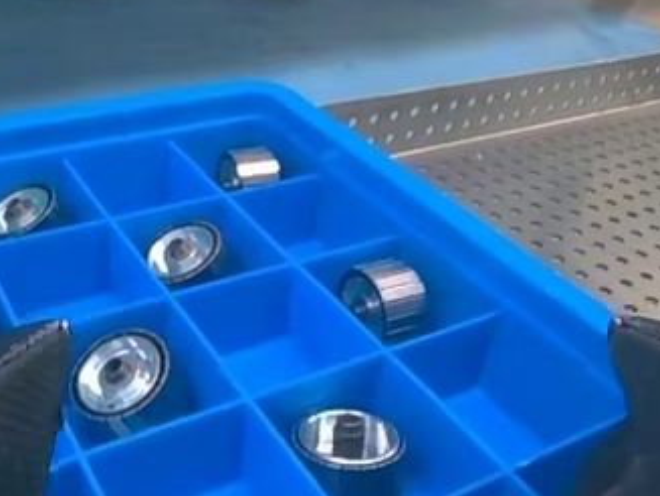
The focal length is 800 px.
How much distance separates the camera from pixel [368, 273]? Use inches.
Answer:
~12.1in.
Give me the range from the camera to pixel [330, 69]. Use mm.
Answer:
~591mm.
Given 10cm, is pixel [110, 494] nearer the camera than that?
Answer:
No.
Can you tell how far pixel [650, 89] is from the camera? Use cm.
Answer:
~60.7cm.
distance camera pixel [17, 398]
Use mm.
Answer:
~83mm.
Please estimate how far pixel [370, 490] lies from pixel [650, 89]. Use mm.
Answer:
~467mm.
